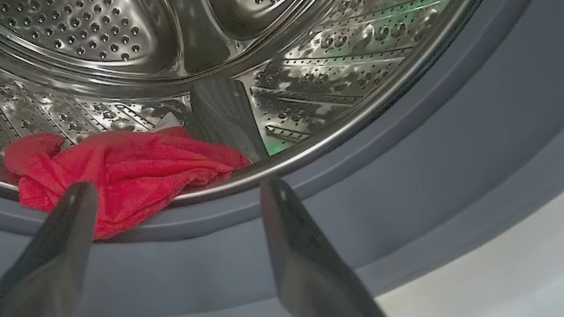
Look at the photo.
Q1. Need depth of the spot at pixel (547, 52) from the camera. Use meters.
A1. Roughly 0.154 meters from the viewpoint.

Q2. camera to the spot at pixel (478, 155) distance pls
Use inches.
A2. Roughly 6.7 inches.

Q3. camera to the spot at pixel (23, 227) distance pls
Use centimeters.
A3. The depth is 19.1 centimeters.

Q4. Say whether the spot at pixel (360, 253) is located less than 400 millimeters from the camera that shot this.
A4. Yes.

